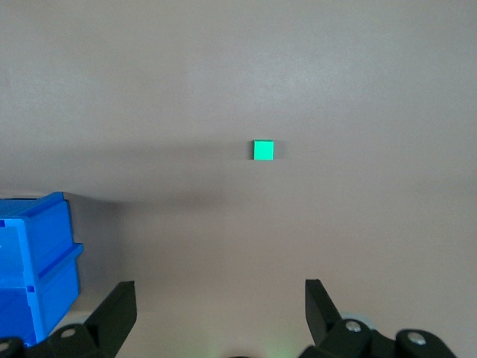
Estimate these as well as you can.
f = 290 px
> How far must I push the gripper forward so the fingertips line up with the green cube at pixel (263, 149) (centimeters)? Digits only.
38.4
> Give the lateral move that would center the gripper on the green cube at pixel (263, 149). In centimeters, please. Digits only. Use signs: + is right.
5.7
